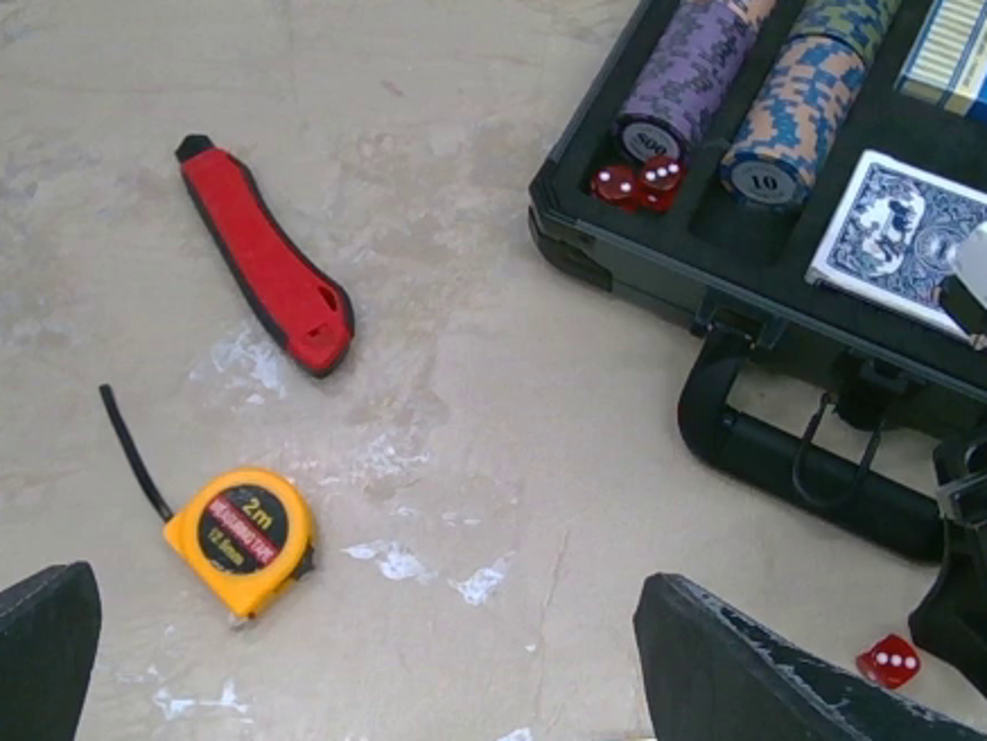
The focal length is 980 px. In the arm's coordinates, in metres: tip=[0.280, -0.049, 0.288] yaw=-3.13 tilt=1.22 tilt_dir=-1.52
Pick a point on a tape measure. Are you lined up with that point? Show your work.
Tape measure: pixel (238, 534)
Going straight down, the gripper lands at: (459, 735)
Error right in the image ≈ -0.094 m
Error up in the image ≈ 0.082 m
Image right, in the arm's axes = (cos(yaw), sin(yaw)) = (cos(-3.13), sin(-3.13)) = (-1.000, -0.012)
Image up, in the arm's axes = (-sin(yaw), cos(yaw)) = (0.012, -1.000)
Move = error right * image right + error up * image up = -0.094 * (-1.000, -0.012) + 0.082 * (0.012, -1.000) = (0.095, -0.081) m
Target = tip + move = (0.280, -0.049) + (0.095, -0.081) = (0.375, -0.130) m
Length of the move = sqrt(0.095^2 + (-0.081)^2) = 0.125 m
Lined up (within 0.02 m)? 0.125 >= 0.02, so no
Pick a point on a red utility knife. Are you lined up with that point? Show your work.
Red utility knife: pixel (299, 299)
Going straight down, the gripper lands at: (459, 735)
Error right in the image ≈ -0.072 m
Error up in the image ≈ 0.194 m
Image right, in the arm's axes = (cos(yaw), sin(yaw)) = (cos(-3.13), sin(-3.13)) = (-1.000, -0.012)
Image up, in the arm's axes = (-sin(yaw), cos(yaw)) = (0.012, -1.000)
Move = error right * image right + error up * image up = -0.072 * (-1.000, -0.012) + 0.194 * (0.012, -1.000) = (0.074, -0.193) m
Target = tip + move = (0.280, -0.049) + (0.074, -0.193) = (0.354, -0.242) m
Length of the move = sqrt(0.074^2 + (-0.193)^2) = 0.207 m
Lined up (within 0.02 m)? 0.207 >= 0.02, so no
